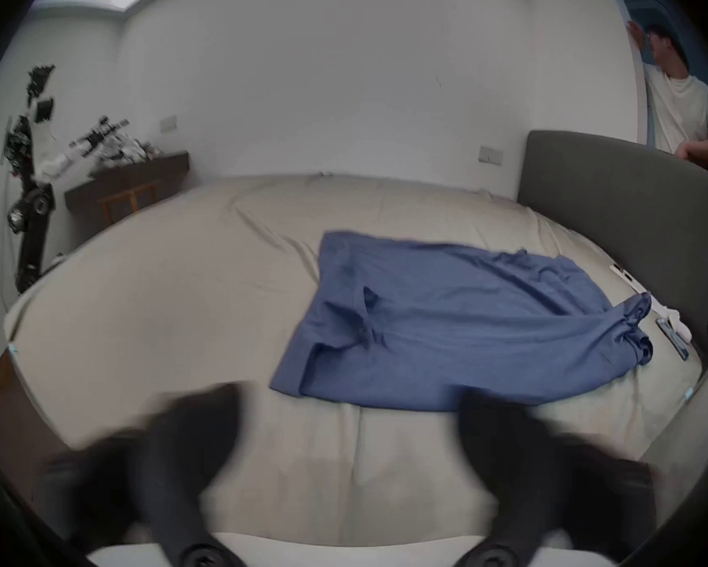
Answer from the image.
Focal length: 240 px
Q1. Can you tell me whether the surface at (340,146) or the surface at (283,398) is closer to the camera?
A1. The surface at (283,398).

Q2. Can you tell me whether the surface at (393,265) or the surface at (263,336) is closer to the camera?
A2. The surface at (263,336).

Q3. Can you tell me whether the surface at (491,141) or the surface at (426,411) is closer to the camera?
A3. The surface at (426,411).

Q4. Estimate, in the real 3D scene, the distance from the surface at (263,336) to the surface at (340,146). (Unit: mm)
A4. 1292 millimeters.

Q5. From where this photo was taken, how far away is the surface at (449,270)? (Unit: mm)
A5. 405 millimeters.

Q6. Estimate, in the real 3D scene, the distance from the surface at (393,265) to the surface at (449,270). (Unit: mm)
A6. 105 millimeters.

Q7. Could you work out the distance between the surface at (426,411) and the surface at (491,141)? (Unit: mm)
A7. 1577 millimeters.

